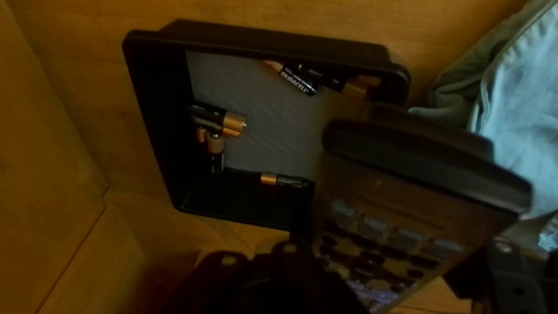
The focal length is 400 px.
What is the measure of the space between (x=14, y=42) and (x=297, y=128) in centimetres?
21.5

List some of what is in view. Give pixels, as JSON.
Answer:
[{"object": "remote", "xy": [401, 215]}]

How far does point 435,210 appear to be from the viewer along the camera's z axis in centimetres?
9.6

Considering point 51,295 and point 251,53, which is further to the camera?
point 51,295

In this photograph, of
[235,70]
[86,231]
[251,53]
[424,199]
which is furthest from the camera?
[86,231]

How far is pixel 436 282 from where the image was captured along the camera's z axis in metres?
0.450

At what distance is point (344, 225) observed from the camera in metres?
0.115

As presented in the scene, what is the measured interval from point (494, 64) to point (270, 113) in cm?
15.9

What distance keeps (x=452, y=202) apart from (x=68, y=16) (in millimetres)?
294

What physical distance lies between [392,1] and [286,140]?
5.26 inches

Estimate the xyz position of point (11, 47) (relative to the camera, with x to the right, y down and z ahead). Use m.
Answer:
(-0.192, -0.079, 0.302)

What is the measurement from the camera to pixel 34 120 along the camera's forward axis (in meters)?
0.329

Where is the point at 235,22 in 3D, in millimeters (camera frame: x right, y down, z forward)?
(-28, -88, 267)

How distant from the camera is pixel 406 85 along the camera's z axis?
0.711 ft

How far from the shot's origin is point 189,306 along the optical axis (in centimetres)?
9.6

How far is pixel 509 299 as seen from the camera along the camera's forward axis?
89 millimetres

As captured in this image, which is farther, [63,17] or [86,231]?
[86,231]

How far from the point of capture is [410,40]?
0.823 feet
